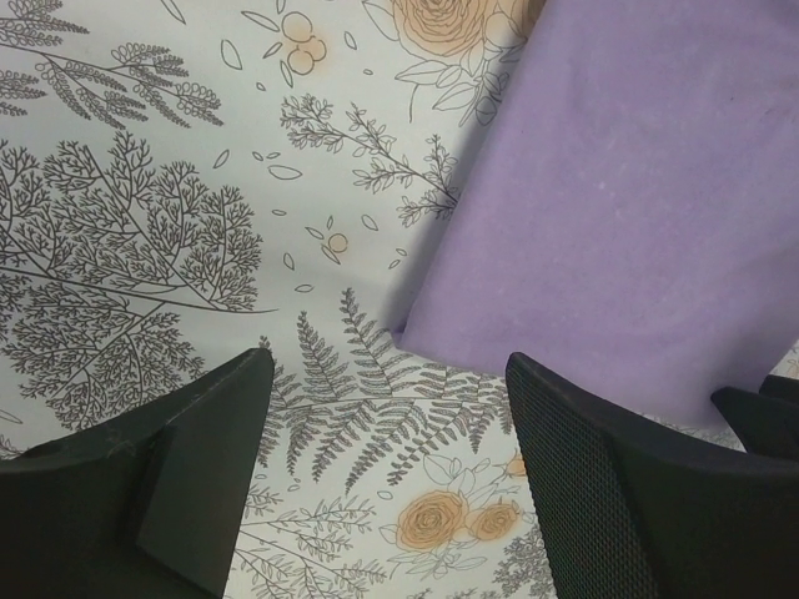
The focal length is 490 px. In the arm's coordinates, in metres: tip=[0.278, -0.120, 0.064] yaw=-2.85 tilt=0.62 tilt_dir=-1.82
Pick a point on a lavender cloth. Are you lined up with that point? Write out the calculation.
Lavender cloth: at (619, 248)
Where the gripper would land if lowered straight down: (342, 307)
Error right in the picture ~ 0.132 m
Error up in the picture ~ 0.014 m
Picture right, in the arm's axes = (cos(yaw), sin(yaw)) = (cos(-2.85), sin(-2.85)) = (-0.958, -0.287)
Picture up, in the arm's axes = (-sin(yaw), cos(yaw)) = (0.287, -0.958)
Move = error right * picture right + error up * picture up = 0.132 * (-0.958, -0.287) + 0.014 * (0.287, -0.958) = (-0.122, -0.051) m
Goal = tip + move = (0.278, -0.120) + (-0.122, -0.051) = (0.156, -0.171) m
Length of the move = sqrt((-0.122)**2 + (-0.051)**2) = 0.132 m
Lined up (within 0.02 m)? 0.132 >= 0.02, so no
